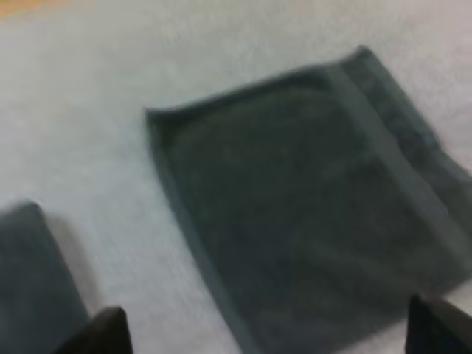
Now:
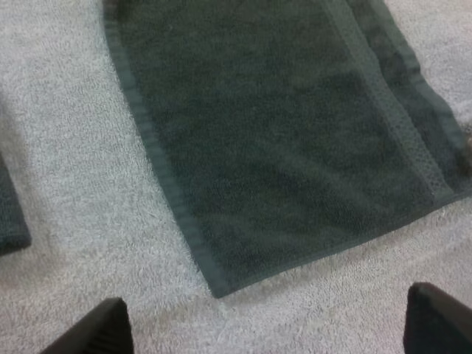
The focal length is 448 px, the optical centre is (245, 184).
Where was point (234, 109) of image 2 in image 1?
[268, 210]
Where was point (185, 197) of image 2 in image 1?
[232, 297]
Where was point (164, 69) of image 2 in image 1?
[204, 184]
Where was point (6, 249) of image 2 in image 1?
out of view
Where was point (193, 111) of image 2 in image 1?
[232, 218]
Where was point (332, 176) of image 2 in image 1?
[365, 261]
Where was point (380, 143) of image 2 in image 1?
[409, 222]
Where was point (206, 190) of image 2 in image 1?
[249, 289]
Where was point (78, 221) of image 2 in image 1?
[144, 331]
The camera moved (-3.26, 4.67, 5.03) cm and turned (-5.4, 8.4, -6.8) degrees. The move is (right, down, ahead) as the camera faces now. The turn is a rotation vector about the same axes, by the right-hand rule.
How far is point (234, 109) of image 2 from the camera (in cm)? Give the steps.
In image 1: (268, 210)
Lens distortion: small
Corrected for the turn = (268, 210) rotated by (5.4, -8.4, 6.8) degrees = (202, 166)
Shift in y = 166 − 109 = 57 px
Pixels from centre = 166 − 184 = -18 px
Depth = (focal length × move down − pixels from centre × move ahead) / shift = (448 × 4.67 − (-18) × 5.03) / 57 = (2092.16 − (-90.54)) / 57 = 2182.7 / 57 = 38.3 cm
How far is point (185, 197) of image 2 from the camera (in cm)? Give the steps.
In image 1: (232, 297)
Lens distortion: small
Corrected for the turn = (232, 297) rotated by (5.4, -8.4, 6.8) degrees = (156, 248)
Shift in y = 248 − 197 = 51 px
Pixels from centre = 248 − 184 = 64 px
Depth = (focal length × move down − pixels from centre × move ahead) / shift = (448 × 4.67 − 64 × 5.03) / 51 = (2092.16 − 321.92) / 51 = 1770.24 / 51 = 34.7 cm
